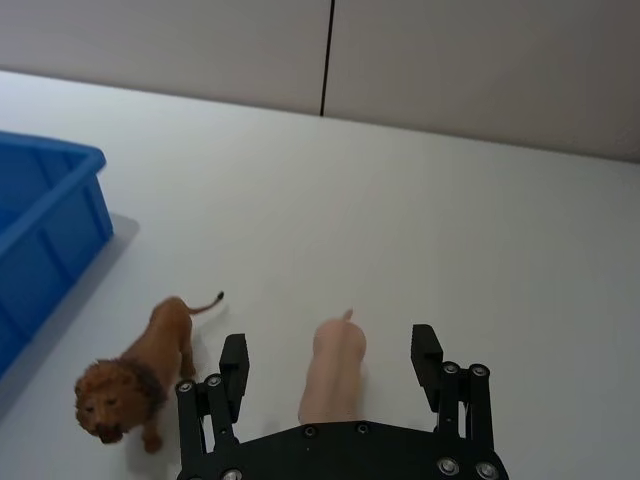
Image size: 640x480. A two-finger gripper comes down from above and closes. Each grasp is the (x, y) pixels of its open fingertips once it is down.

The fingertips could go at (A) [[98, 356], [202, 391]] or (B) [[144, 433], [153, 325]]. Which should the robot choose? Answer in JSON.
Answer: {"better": "A", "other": "too_narrow"}

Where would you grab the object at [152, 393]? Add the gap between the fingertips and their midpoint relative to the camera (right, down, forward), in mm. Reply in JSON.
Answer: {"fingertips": [[105, 355], [200, 380]], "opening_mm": 51, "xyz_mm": [-83, 64, 195]}

